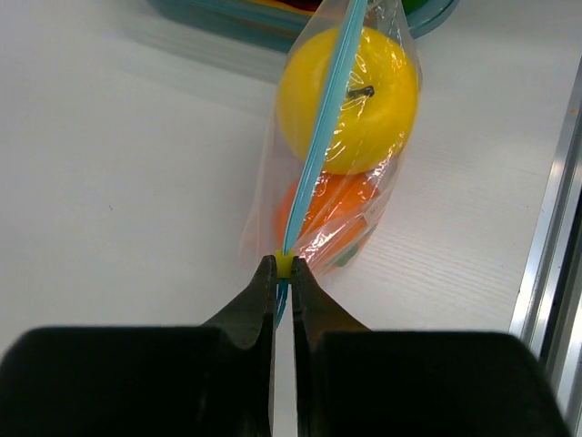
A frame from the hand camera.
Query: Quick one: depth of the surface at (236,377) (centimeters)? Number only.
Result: 3.9
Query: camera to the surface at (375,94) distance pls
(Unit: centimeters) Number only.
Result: 17.8
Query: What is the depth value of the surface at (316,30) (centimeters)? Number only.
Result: 19.5
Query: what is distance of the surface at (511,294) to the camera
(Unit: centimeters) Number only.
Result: 29.8
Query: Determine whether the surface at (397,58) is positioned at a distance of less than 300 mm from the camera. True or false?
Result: true
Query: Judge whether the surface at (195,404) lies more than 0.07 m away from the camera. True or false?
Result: false
